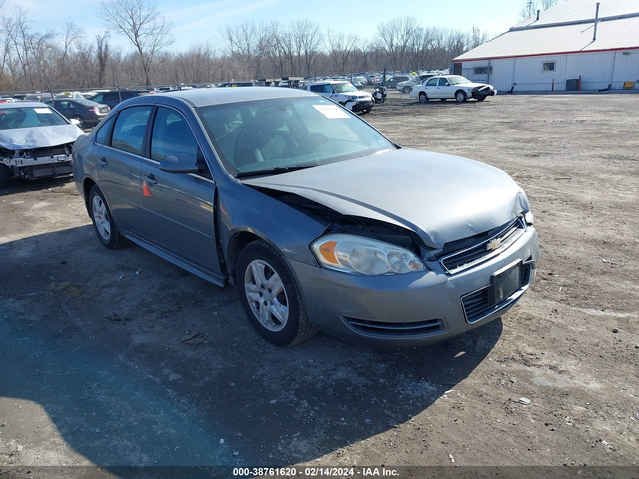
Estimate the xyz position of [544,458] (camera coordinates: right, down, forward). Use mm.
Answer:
(1102, 1073, 2414)

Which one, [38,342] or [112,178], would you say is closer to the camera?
[38,342]

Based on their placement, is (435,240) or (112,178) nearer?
(435,240)

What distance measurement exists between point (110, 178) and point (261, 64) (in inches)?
2976

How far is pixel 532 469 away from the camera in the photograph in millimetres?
2354

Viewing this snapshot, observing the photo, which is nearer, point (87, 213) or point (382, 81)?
point (87, 213)

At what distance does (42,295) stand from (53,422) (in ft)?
7.07

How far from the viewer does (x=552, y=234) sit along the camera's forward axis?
548 centimetres

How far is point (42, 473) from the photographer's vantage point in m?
2.53

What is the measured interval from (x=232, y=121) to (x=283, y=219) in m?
1.29

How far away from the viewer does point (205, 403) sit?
300 cm

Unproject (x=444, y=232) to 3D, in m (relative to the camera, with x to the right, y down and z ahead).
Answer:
(0.73, -0.04, 2.89)

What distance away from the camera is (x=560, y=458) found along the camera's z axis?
2.41m

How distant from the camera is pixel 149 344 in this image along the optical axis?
3742mm

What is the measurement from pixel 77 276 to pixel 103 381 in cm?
220

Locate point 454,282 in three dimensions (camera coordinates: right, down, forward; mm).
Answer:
(772, 248, 2826)

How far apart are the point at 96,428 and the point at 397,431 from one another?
172 centimetres

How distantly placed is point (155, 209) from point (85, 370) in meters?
1.57

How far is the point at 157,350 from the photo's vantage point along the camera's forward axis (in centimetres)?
364

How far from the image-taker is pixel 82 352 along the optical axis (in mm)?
3656

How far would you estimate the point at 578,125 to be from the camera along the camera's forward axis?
1583cm

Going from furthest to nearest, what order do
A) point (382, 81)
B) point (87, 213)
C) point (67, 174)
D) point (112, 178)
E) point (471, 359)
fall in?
1. point (382, 81)
2. point (67, 174)
3. point (87, 213)
4. point (112, 178)
5. point (471, 359)

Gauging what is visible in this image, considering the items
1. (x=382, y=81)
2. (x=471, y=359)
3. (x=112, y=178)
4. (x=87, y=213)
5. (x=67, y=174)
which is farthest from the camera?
(x=382, y=81)
